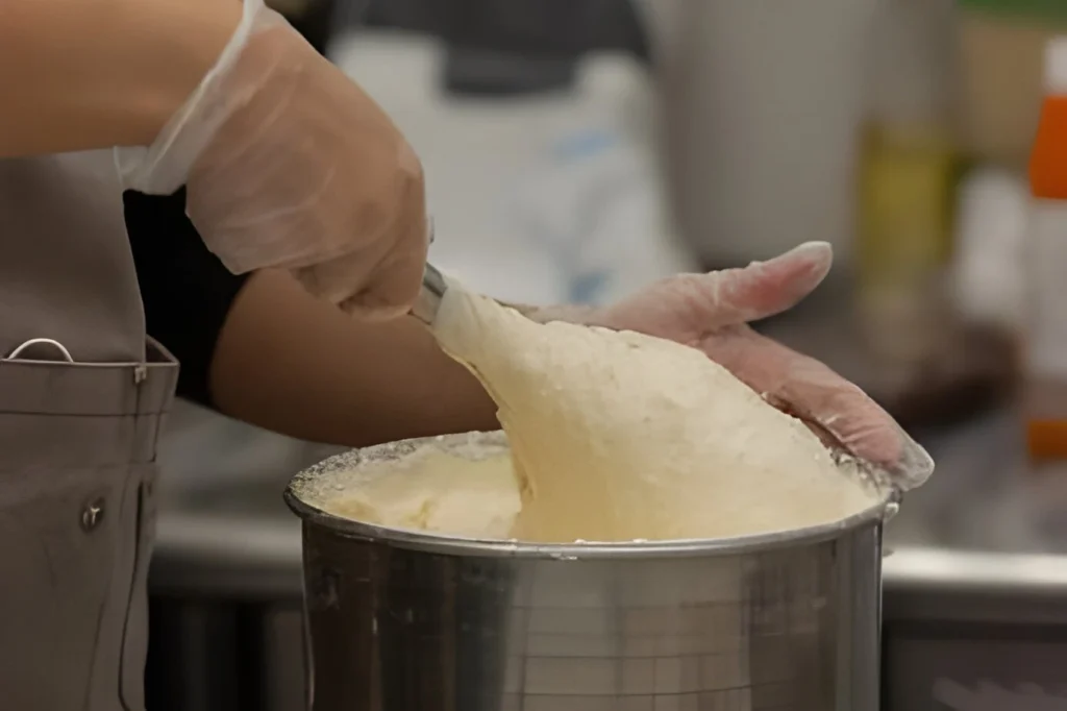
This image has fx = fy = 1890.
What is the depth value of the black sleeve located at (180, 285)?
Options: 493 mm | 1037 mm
1037 mm

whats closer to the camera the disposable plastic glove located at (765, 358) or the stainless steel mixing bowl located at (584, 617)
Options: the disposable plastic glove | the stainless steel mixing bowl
the stainless steel mixing bowl

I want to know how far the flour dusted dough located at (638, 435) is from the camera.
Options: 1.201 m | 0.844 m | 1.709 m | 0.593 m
0.844 m

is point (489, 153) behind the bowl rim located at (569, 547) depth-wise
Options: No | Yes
Yes

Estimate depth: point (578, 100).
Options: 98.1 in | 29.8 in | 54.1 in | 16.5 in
54.1 in

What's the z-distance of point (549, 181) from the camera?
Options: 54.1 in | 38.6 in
54.1 in

